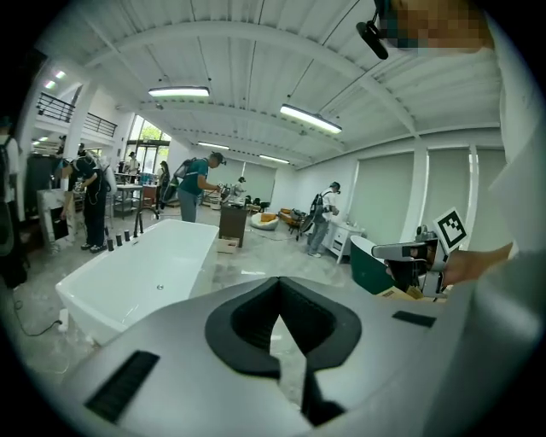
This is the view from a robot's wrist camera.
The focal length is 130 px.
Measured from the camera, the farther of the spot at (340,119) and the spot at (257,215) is the spot at (257,215).
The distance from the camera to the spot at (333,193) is 2.69 metres.
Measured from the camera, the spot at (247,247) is 2.59 metres away.
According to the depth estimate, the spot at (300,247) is 3.24 metres from the camera.
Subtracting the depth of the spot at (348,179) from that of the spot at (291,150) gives 1.32 metres.
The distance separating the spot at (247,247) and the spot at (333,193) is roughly 2.19 metres.
